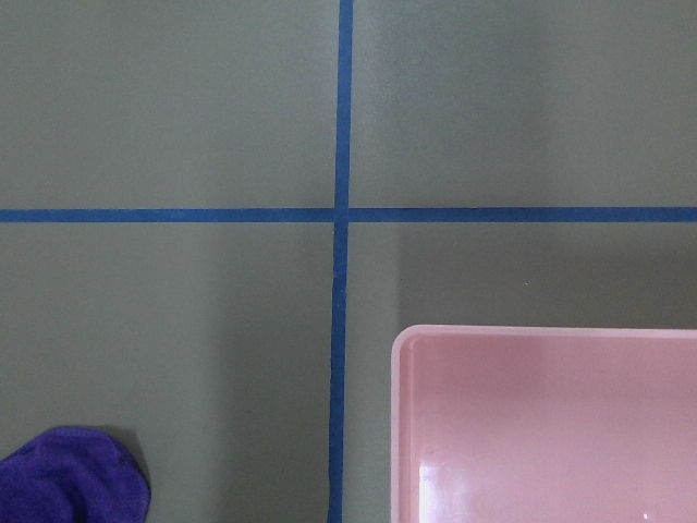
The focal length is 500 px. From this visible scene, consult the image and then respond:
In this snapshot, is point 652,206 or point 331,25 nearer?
point 652,206

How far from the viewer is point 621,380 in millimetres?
328

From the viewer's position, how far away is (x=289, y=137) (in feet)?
1.21

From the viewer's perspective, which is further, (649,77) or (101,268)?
(101,268)

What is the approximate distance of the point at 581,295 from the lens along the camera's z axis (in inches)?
13.31

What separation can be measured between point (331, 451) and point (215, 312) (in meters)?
0.13

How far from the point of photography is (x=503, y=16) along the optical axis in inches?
14.08

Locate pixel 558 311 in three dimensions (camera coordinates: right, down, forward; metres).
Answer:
(0.140, 0.034, 0.339)

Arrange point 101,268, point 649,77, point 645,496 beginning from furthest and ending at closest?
point 101,268
point 649,77
point 645,496

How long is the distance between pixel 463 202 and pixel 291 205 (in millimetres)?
122

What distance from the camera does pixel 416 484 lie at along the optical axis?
33.7 centimetres

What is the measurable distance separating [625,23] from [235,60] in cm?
27.9

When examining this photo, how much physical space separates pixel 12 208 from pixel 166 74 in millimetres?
158

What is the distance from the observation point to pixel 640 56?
34.5cm

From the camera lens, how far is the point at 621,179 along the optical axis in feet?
1.12

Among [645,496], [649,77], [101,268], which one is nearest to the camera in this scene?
[645,496]

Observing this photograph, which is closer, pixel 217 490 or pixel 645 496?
pixel 645 496

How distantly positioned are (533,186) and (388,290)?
0.402 feet

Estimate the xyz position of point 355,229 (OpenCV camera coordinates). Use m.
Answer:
(0.004, -0.022, 0.358)

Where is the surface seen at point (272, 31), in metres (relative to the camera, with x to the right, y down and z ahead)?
(-0.057, -0.171, 0.376)

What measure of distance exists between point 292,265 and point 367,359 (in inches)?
3.35

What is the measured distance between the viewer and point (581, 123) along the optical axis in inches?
13.63

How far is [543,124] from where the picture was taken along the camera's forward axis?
13.74 inches
